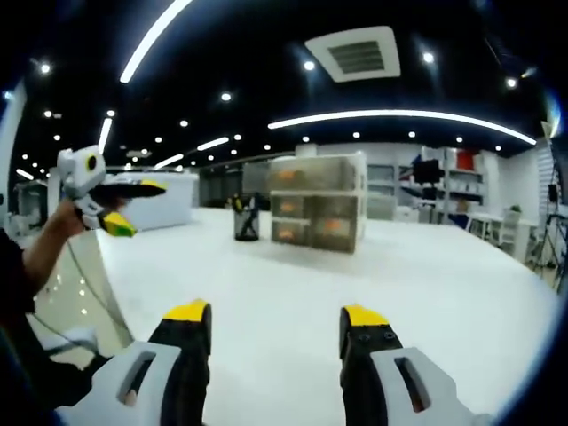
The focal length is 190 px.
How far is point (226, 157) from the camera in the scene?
5797 millimetres

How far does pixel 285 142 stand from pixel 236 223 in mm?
5413

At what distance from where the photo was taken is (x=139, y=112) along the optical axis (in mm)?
2746

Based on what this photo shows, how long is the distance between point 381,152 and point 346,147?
1038mm

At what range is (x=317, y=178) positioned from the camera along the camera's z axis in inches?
14.70

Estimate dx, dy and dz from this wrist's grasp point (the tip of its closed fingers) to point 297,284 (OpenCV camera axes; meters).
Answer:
(0.018, 0.046, 0.152)

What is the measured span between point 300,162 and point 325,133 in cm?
522.2

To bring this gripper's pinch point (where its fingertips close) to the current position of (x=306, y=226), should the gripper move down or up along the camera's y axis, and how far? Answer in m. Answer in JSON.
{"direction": "up", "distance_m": 0.038}

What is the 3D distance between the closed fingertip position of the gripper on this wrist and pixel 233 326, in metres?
0.097

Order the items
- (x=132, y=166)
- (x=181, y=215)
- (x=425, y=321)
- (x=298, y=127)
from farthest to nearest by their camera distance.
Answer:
1. (x=132, y=166)
2. (x=298, y=127)
3. (x=181, y=215)
4. (x=425, y=321)

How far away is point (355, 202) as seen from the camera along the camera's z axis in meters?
0.375

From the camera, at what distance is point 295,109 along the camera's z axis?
3484 millimetres

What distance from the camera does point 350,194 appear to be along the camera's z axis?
0.377 meters

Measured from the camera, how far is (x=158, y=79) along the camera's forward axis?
6.358 feet

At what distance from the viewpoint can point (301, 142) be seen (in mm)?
5355

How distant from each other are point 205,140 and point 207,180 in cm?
162.2

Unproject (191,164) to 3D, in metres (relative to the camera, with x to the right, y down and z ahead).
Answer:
(-3.095, -1.940, 5.962)

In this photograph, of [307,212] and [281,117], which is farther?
[281,117]

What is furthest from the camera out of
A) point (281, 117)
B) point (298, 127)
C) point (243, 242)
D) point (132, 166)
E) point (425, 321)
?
point (132, 166)

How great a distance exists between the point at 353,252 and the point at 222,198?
6035 mm

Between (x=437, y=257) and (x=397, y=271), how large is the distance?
0.556ft

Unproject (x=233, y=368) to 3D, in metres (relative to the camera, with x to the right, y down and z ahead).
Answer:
(-0.037, 0.123, 0.116)

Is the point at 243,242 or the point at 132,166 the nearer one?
the point at 243,242

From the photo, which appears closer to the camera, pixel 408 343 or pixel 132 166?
pixel 408 343

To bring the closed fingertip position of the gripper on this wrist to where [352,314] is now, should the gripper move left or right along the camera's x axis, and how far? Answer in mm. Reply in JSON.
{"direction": "right", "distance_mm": 30}

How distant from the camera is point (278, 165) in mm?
369

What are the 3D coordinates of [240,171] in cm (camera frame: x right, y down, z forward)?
(-122.9, -151.6, 576.9)
